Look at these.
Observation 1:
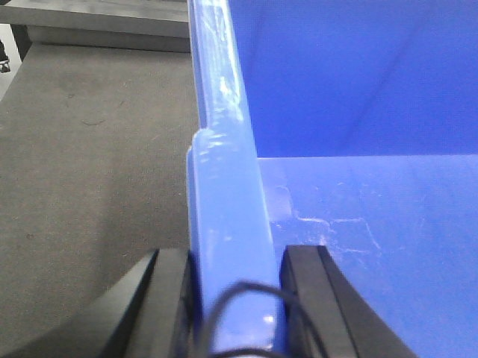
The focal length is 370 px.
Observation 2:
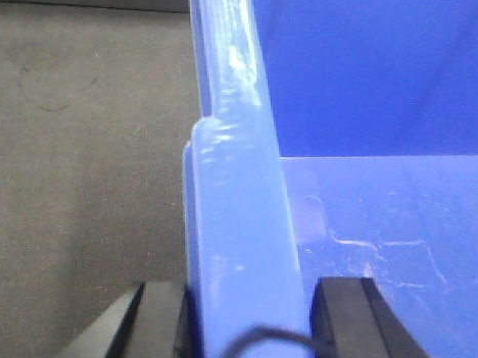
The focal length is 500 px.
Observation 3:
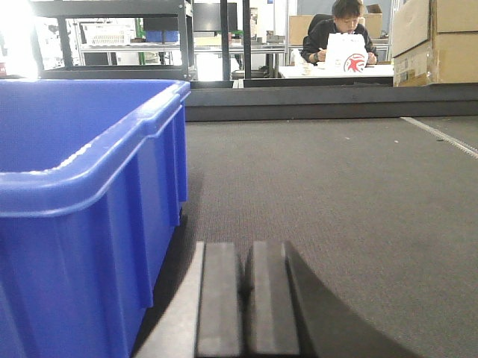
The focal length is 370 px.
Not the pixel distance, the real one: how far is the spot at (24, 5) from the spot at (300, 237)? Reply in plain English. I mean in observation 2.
0.719 m
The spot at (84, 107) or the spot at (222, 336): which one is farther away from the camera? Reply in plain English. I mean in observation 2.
That would be the spot at (84, 107).
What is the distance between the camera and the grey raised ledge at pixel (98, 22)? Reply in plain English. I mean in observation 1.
Its depth is about 0.796 m.
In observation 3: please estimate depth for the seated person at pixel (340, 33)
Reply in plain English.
The depth is 2.308 m.
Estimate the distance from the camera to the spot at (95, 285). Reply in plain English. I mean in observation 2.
It's roughly 0.488 m from the lens.
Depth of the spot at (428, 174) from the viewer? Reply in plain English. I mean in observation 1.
0.355 m, roughly.
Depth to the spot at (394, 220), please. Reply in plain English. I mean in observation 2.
Close to 0.327 m.
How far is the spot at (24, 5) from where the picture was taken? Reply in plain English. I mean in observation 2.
Estimated at 0.822 m.
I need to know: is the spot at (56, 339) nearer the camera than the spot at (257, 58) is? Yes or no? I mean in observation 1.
Yes.
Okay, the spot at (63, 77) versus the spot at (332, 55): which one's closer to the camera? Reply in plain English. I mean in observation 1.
It's the spot at (332, 55).
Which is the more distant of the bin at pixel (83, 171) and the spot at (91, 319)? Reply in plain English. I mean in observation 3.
The spot at (91, 319), I'd say.
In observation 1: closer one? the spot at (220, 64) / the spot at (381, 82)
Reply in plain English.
The spot at (220, 64), I think.
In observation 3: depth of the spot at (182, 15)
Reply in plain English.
Approximately 1.511 m.
